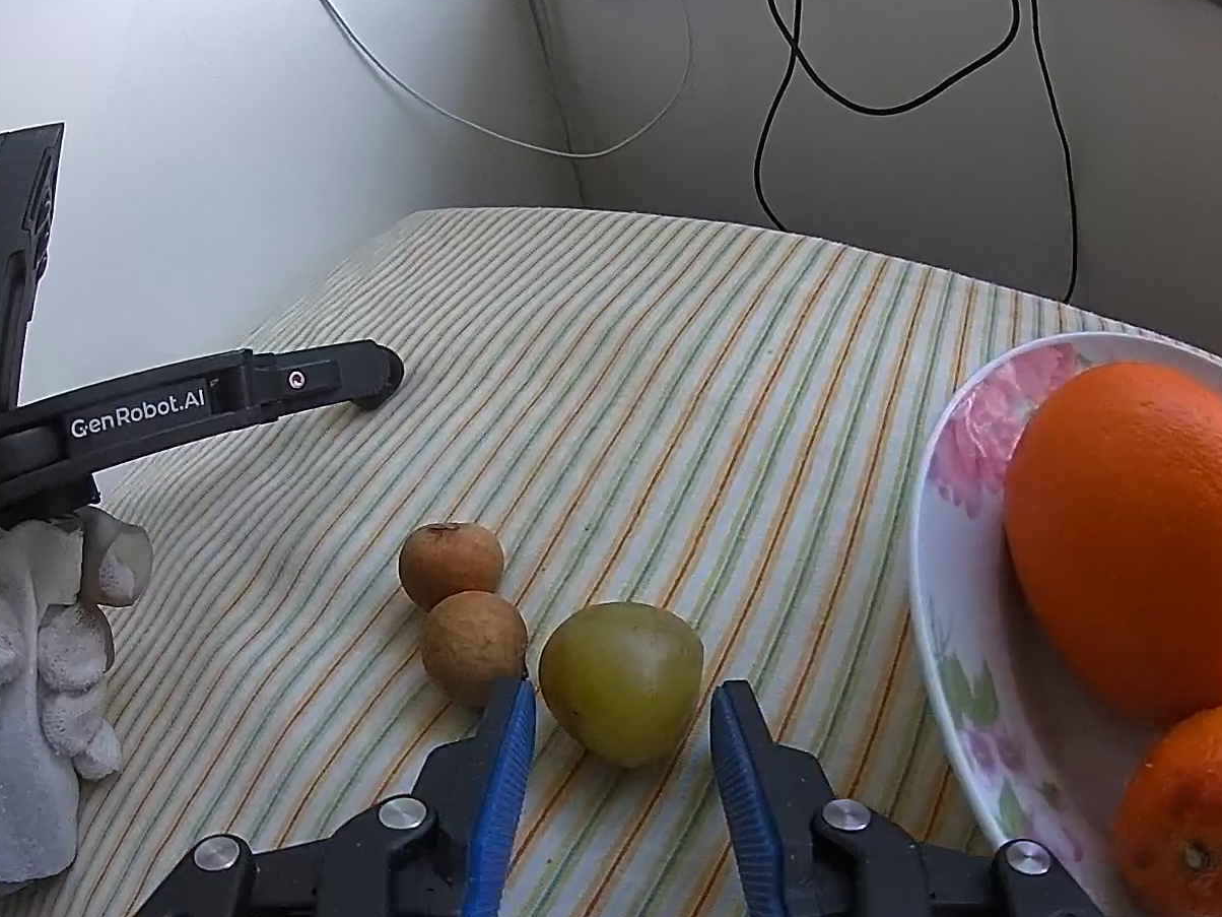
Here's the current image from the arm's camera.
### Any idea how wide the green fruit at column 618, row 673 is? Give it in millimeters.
32 mm

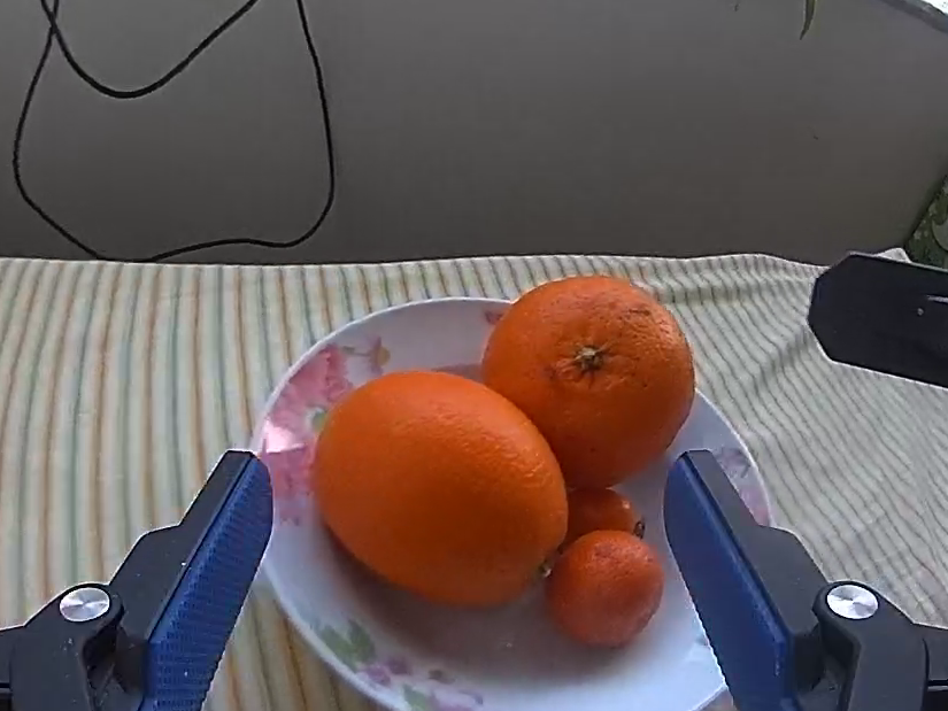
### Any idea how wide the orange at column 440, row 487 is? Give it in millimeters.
73 mm

